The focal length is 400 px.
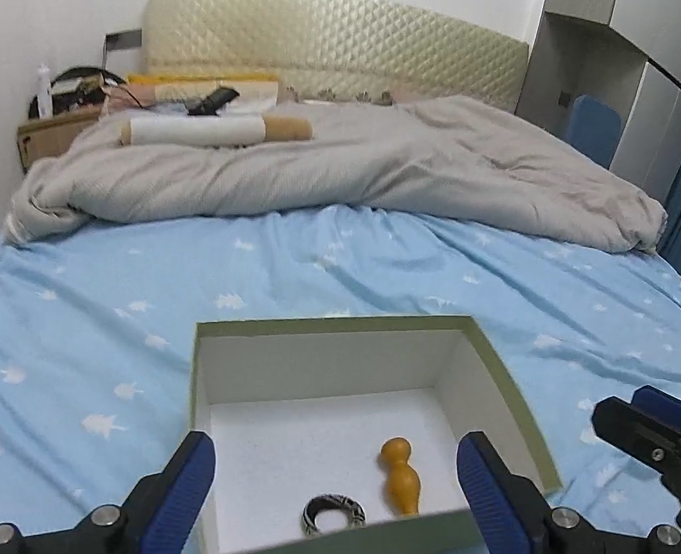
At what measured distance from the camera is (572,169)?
0.979 metres

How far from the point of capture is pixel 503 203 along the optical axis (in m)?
0.742

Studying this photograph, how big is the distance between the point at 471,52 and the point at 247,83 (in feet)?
3.416

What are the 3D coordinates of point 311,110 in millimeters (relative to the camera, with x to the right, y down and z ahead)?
(-86, -514, 1133)

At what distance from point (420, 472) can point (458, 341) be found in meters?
0.127

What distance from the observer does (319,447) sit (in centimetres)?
32.5

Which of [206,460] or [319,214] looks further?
[319,214]

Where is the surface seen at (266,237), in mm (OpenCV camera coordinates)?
(-112, -61, 591)

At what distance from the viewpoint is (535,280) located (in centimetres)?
62.1

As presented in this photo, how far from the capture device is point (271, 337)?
30.4 cm

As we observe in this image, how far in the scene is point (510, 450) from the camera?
0.898 ft

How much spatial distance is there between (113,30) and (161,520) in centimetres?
186.5

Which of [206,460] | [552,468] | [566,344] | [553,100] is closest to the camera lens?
[206,460]

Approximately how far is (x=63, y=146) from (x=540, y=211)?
149.1cm

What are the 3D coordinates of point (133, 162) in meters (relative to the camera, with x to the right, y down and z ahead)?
(-0.357, -0.211, 0.603)

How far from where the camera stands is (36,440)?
0.263 meters

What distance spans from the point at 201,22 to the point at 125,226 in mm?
1198

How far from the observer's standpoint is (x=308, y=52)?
4.776ft

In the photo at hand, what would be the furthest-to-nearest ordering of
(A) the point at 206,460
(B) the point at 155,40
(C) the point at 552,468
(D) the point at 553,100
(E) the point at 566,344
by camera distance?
(D) the point at 553,100 > (B) the point at 155,40 > (E) the point at 566,344 > (C) the point at 552,468 > (A) the point at 206,460

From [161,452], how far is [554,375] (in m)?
0.464

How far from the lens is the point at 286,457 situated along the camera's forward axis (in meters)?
0.312

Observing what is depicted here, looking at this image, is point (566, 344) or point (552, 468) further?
point (566, 344)

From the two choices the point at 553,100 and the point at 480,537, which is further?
the point at 553,100
